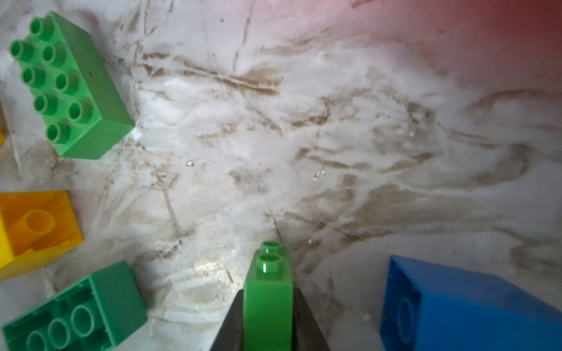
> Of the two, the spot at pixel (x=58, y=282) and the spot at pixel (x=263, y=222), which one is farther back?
The spot at pixel (x=58, y=282)
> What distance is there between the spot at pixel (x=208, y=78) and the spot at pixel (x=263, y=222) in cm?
7.2 cm
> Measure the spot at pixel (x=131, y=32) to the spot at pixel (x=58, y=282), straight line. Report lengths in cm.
14.4 cm
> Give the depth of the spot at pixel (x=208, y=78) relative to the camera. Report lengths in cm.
10.9 cm
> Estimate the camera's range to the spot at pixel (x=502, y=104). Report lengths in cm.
8.8 cm
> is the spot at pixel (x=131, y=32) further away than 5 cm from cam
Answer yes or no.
Yes
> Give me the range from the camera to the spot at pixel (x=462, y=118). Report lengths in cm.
9.0 cm
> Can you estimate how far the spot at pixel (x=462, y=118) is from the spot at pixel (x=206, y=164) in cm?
11.0 cm
